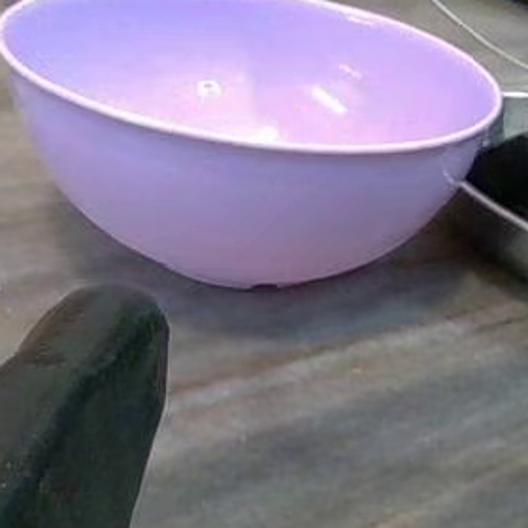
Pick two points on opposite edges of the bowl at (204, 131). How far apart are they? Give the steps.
Physical size ≈ 12.2 cm
Edges: (18, 105), (466, 169)
Size in the image = √((466 − 18)² + (169 − 105)²) = 453 px
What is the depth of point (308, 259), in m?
0.210
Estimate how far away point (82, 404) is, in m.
0.071
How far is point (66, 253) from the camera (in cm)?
23.2
